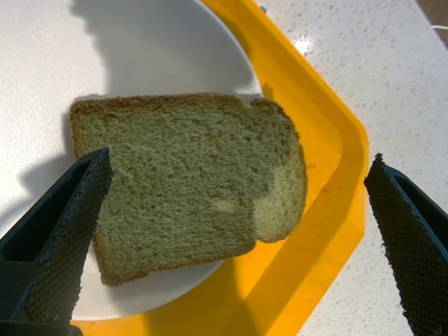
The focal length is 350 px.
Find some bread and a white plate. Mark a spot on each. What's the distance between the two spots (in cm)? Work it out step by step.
Bread: at (205, 196), depth ~ 20.9 cm
White plate: at (21, 48), depth ~ 17.8 cm
Offset in the image plane ~ 12.1 cm
Depth offset = 20.9 - 17.8 = 3.1 cm
Distance = sqrt(offset in the image plane**2 + depth offset**2) = sqrt(12.1**2 + 3.1**2) = 12.5 cm
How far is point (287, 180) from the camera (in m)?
0.222
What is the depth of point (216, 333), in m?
0.271
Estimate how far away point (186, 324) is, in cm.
26.0
